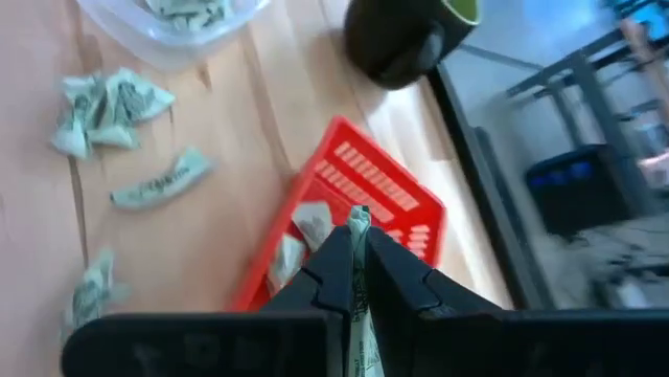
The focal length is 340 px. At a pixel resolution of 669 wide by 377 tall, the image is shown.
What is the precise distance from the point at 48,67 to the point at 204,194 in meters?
0.11

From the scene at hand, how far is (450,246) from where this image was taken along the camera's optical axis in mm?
335

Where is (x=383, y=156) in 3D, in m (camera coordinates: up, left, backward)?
(0.020, -0.035, -0.235)

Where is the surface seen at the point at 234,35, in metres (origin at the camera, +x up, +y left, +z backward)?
(0.119, 0.077, -0.268)

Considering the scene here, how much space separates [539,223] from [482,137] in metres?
0.71

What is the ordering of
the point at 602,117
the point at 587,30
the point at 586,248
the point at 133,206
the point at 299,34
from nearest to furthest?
the point at 133,206 < the point at 299,34 < the point at 602,117 < the point at 586,248 < the point at 587,30

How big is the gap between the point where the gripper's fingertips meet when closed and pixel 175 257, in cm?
13.1

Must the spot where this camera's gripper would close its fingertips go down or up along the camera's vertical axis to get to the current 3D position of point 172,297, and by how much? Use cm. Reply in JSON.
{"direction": "down", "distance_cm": 4.2}

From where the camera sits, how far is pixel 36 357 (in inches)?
5.79

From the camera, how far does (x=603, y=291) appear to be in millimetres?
2417

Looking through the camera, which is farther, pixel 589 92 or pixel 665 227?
pixel 665 227

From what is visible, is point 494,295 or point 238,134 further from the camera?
point 494,295

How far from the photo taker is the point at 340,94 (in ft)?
1.04

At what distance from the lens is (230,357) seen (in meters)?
0.04

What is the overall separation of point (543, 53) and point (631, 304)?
2.53m

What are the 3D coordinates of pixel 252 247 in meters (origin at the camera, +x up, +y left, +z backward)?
(-0.039, 0.051, -0.220)

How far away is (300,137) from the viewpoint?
0.27 m

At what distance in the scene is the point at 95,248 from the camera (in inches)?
6.76

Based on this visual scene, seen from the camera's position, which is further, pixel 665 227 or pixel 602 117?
pixel 665 227

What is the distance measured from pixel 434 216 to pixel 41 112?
0.25 meters

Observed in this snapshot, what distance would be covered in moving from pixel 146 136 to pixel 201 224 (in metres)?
0.06

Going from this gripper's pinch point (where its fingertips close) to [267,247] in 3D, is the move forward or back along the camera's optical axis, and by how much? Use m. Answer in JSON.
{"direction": "forward", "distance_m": 0.083}

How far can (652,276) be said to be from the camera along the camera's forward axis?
9.163 feet

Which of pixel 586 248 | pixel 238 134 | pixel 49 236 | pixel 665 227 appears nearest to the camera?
pixel 49 236

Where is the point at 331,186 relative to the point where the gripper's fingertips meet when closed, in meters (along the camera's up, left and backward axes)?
(0.018, 0.011, -0.156)

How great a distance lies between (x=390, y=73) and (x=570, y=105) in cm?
300.5

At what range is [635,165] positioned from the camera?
6.818 ft
